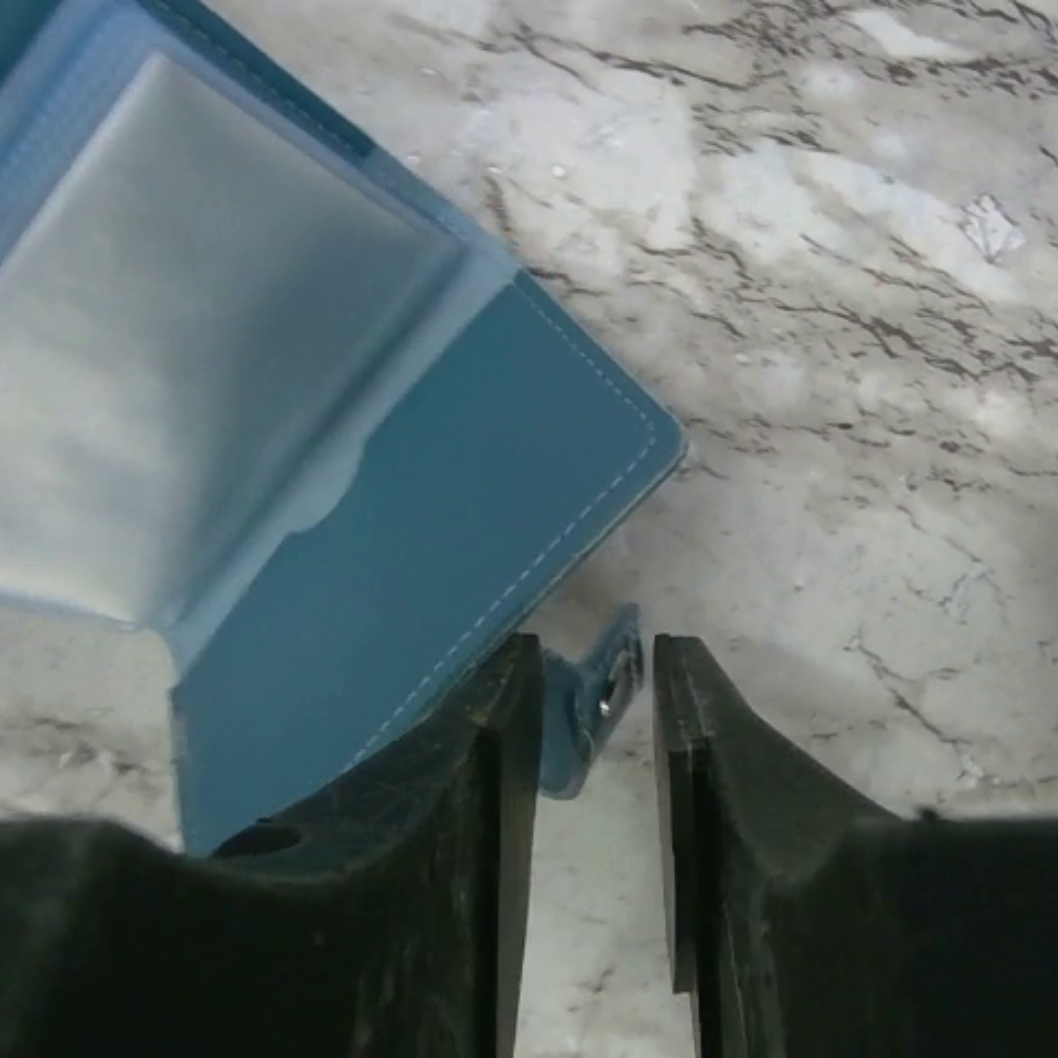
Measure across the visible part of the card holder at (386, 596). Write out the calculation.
Physical size ~ 9.3 cm
Edge pixels: (47, 608), (365, 136)
Size in the image = sqrt((365 - 47)**2 + (608 - 136)**2) = 569 px
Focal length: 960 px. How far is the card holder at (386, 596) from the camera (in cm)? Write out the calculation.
Depth = focal length * physical size / size in the image = 960 * 9.3 / 569 = 15.7 cm
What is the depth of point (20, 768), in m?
0.211
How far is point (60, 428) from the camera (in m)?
0.140
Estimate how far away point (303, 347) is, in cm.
15.1
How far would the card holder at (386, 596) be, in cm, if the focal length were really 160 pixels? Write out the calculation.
Depth = focal length * physical size / size in the image = 160 * 9.3 / 569 = 2.6 cm
